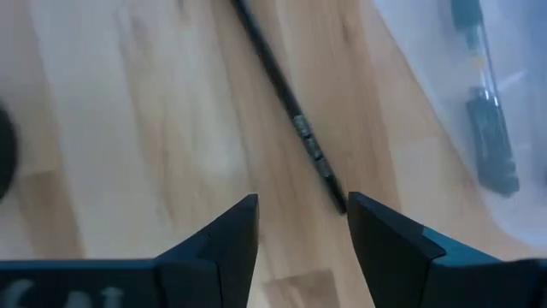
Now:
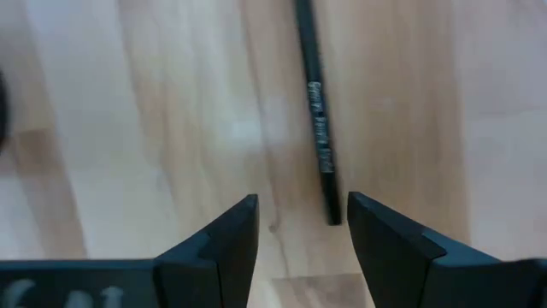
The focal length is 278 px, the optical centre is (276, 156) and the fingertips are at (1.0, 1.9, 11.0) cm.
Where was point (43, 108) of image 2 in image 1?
[52, 152]
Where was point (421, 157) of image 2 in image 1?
[366, 175]
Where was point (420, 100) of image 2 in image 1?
[360, 132]
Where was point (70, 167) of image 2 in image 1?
[76, 200]
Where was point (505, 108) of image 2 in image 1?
[416, 137]
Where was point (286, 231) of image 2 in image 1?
[269, 239]
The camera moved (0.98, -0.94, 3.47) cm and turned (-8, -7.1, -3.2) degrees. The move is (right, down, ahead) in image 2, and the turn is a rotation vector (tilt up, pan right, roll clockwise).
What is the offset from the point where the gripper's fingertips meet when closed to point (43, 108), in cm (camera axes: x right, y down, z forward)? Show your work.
In image 1: (52, 152)
Lens distortion: small
Corrected for the turn = (52, 152) rotated by (8, 7.1, 3.2) degrees = (103, 104)
Parallax in x = 103 - 43 = 60 px
Pixels from centre = 103 - 276 = -173 px
Depth = (focal length × move right - pixels from centre × move ahead) / parallax = (278 × 0.98 - (-173) × 3.47) / 60 = (272.44 - (-600.31)) / 60 = 872.75 / 60 = 14.5 cm
Right of the camera ≈ -12.3 cm
Down from the camera ≈ -2.6 cm
From the fingertips = (right, down, depth) - fingertips = (-12.3, -2.6, 14.5) - (1.0, 1.9, 11.0) = (-13.3, -4.5, 3.5) cm
Between the fingers? no
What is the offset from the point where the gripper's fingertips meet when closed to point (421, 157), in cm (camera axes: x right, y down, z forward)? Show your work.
In image 1: (366, 175)
Lens distortion: small
Corrected for the turn = (366, 175) rotated by (8, 7.1, 3.2) degrees = (406, 142)
Parallax in x = 406 - 421 = -15 px
Pixels from centre = 406 - 276 = 130 px
Depth = (focal length × move right - pixels from centre × move ahead) / parallax = (278 × 0.98 - 130 × 3.47) / (-15) = (272.44 - 451.1) / (-15) = -178.66 / (-15) = 11.9 cm
Right of the camera = (x - centre x) × depth / focal length = (421 - 276) × 11.9 / 278 = 6.2 cm
Down from the camera = (y - centre y) × depth / focal length = (157 - 156) × 11.9 / 278 = 0.0 cm
From the fingertips = (right, down, depth) - fingertips = (6.2, 0.0, 11.9) - (1.0, 1.9, 11.0) = (5.2, -1.9, 0.9) cm
Between the fingers? no
